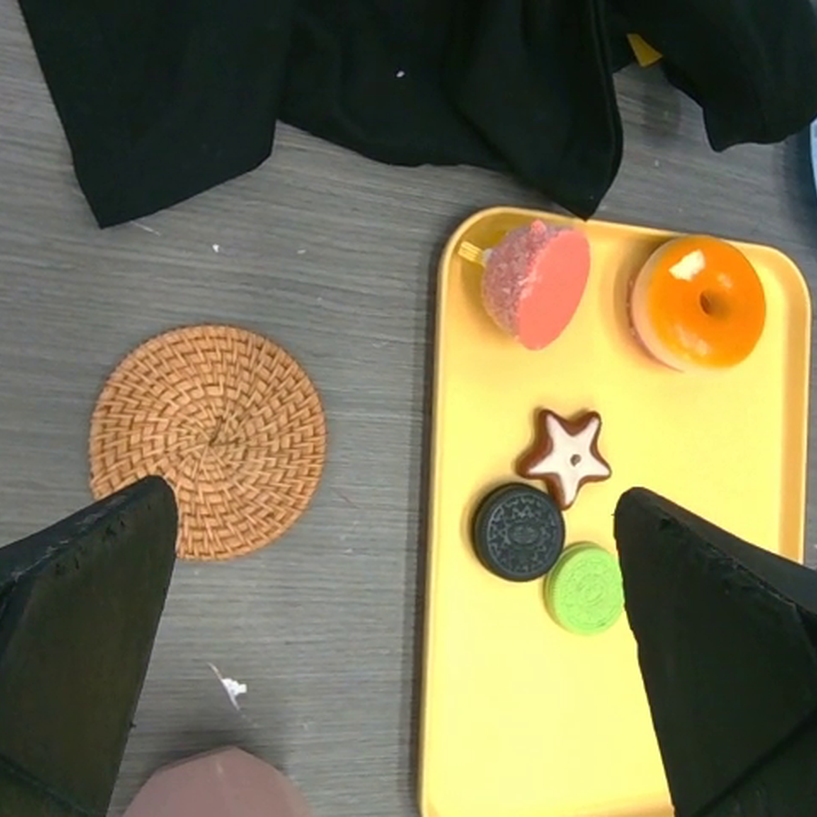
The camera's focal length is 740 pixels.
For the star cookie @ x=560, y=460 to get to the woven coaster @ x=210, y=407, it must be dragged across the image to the left.
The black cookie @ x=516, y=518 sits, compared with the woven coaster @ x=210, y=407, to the right in the photo.
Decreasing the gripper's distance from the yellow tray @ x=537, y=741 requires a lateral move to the right.
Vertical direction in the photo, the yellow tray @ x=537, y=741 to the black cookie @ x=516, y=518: up.
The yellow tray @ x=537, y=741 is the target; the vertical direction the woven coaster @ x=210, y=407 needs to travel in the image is down.
